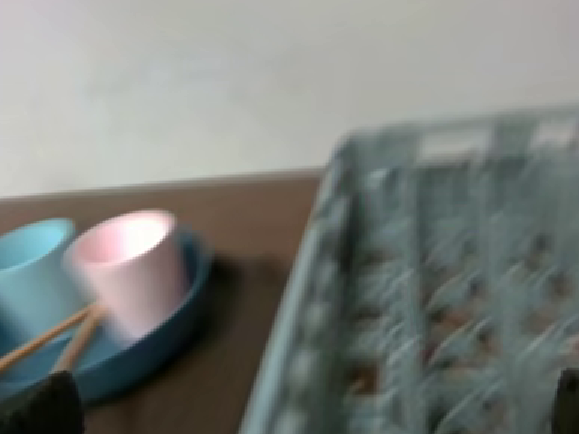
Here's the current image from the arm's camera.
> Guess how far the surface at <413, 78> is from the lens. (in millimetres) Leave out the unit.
555
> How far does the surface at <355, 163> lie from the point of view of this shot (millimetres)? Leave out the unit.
442
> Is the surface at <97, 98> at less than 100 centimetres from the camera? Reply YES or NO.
YES
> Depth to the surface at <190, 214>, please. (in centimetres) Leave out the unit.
59
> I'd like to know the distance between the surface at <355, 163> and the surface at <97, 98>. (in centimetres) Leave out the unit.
40
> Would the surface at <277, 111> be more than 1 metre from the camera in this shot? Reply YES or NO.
NO
